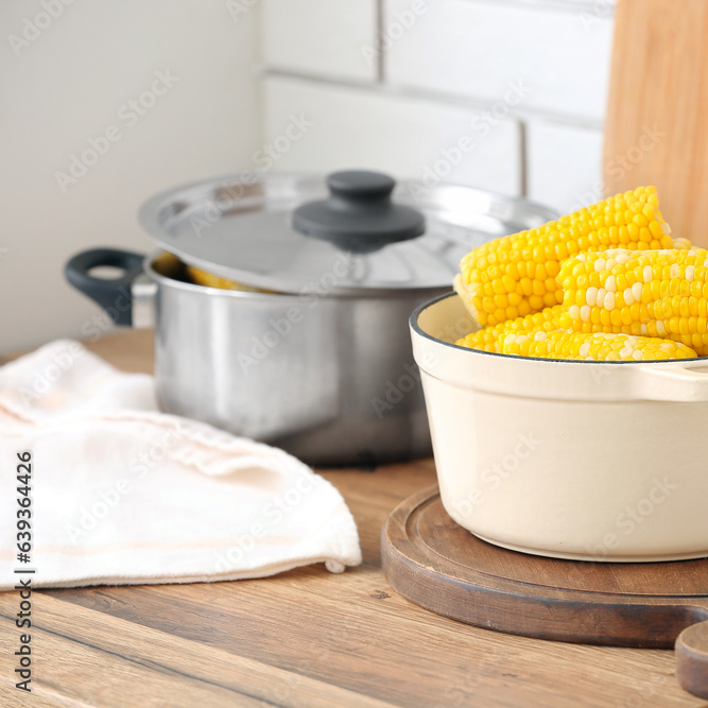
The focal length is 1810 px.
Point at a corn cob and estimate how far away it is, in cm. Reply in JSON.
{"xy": [545, 248], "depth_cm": 86.9}
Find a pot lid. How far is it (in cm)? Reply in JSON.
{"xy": [331, 228], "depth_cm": 102.8}
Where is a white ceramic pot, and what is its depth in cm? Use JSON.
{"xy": [629, 444], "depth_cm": 81.6}
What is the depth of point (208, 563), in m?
0.891
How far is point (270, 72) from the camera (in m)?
1.382
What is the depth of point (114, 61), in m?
1.278
